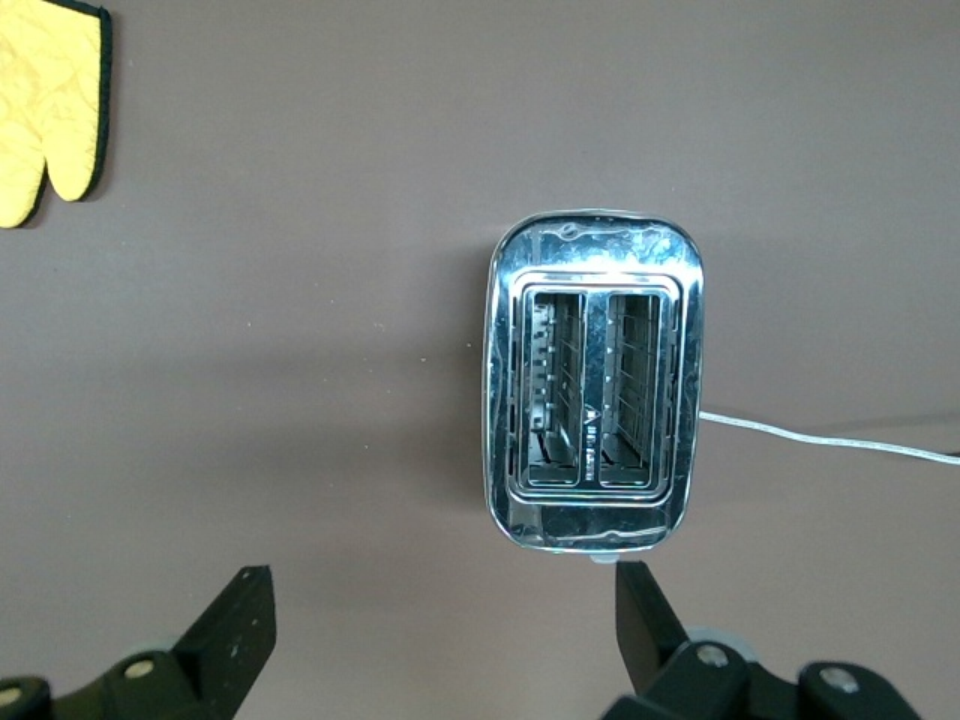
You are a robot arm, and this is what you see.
I need the width of the silver toaster at <593, 398>. A rough figure will do.
15 cm
How long is the silver toaster at <593, 398>, as best you can tell? A rough figure will do.
25 cm
Camera distance of the silver toaster at <593, 398>? A rough figure will do.
41 cm
